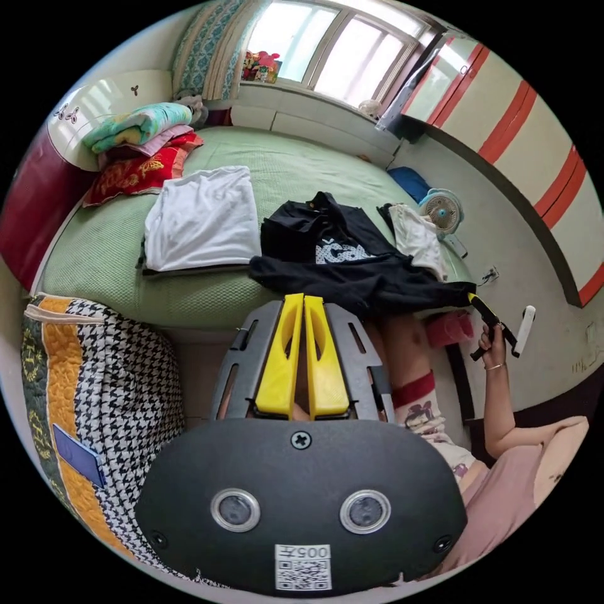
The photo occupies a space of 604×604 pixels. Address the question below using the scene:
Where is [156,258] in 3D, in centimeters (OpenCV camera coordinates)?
(-29.5, -9.6, 27.2)

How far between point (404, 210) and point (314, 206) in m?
0.400

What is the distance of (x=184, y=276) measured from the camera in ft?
1.135

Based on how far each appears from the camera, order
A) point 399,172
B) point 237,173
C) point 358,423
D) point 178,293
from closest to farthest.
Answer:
point 358,423, point 178,293, point 237,173, point 399,172

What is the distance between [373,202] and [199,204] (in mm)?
836

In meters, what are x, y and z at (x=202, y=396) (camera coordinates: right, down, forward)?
(-0.432, 0.379, 0.622)

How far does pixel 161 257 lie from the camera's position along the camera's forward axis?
0.285 meters

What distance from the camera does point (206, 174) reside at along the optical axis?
0.417 meters

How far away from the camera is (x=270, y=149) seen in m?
0.822

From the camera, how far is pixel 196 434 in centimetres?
4.5

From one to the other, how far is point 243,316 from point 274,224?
0.811 ft

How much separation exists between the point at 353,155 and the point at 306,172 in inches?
45.21

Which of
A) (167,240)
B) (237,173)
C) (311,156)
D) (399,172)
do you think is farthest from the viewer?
(399,172)

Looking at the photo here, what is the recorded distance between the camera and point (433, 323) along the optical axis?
3.750 feet

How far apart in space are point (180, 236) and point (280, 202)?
364mm

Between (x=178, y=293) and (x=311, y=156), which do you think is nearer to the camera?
(x=178, y=293)

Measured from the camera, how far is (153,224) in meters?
0.276

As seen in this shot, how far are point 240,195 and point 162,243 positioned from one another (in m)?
0.256

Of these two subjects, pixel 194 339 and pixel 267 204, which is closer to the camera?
pixel 267 204

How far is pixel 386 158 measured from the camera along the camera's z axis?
1450 millimetres

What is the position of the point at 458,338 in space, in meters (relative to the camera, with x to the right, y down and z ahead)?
(1.119, 0.225, 0.967)

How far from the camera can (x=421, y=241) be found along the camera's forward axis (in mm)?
584
